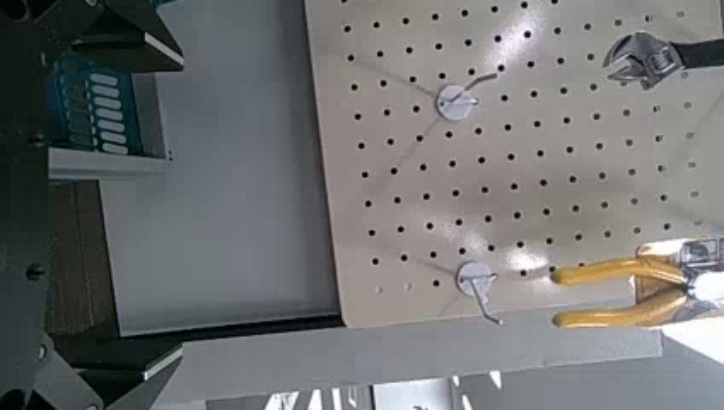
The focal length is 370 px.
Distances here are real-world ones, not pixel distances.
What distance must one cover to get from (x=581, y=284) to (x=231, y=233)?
0.37 meters

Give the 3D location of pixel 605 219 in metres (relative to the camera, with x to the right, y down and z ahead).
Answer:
(0.238, 0.012, 0.361)

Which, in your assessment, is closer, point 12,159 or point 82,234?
point 12,159

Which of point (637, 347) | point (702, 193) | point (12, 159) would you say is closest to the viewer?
point (12, 159)

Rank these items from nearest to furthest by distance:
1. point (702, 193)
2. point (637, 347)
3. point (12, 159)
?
point (12, 159) → point (702, 193) → point (637, 347)

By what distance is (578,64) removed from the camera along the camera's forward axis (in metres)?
0.36

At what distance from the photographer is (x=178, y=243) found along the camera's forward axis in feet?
1.33

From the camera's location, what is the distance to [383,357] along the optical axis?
1.317 ft

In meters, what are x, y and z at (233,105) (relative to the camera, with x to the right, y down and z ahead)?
(-0.141, -0.111, 0.398)

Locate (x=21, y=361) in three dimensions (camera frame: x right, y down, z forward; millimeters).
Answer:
(-69, 31, 74)

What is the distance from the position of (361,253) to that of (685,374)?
1017mm

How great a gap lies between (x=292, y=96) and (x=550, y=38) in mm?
264

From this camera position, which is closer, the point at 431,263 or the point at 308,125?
the point at 431,263

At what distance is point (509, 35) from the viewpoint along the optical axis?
0.36 m

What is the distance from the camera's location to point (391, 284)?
14.58 inches

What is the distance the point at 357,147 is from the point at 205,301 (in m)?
0.24

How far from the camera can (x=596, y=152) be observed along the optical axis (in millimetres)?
359

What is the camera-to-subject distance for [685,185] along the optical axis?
1.174 feet

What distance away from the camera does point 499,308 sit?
1.204 ft

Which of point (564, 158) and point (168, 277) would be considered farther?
point (168, 277)

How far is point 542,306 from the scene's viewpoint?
1.200ft

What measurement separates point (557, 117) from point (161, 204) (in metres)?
0.42

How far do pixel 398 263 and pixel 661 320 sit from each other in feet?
0.71
